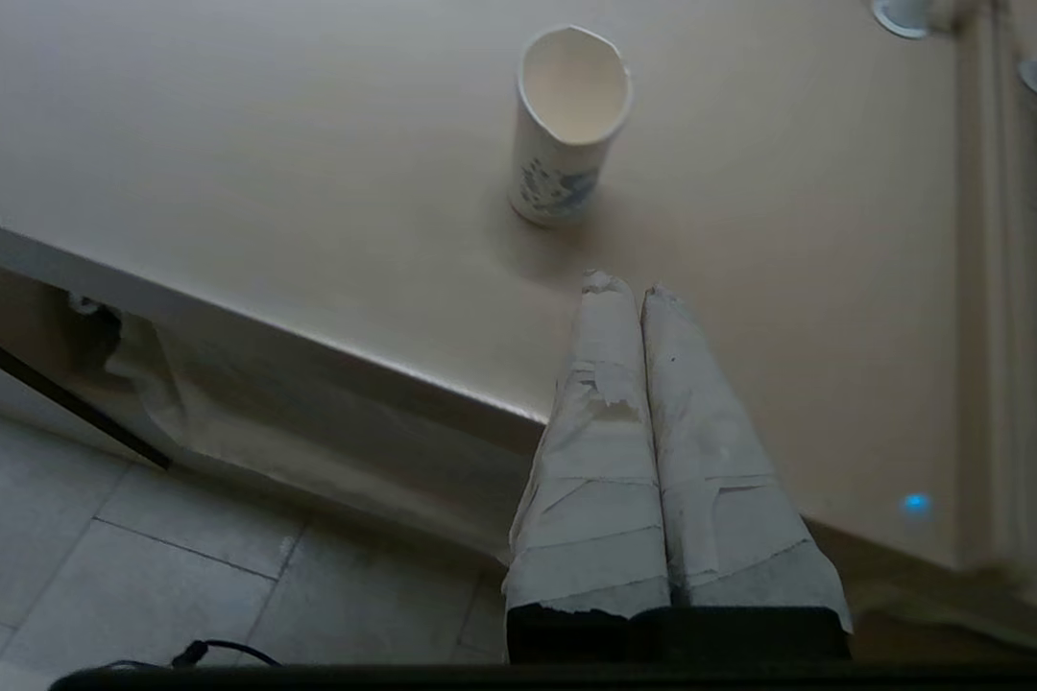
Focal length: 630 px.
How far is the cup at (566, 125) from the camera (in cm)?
32.4
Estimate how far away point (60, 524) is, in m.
1.05
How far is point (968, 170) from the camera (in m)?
0.48
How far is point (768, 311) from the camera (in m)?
0.39
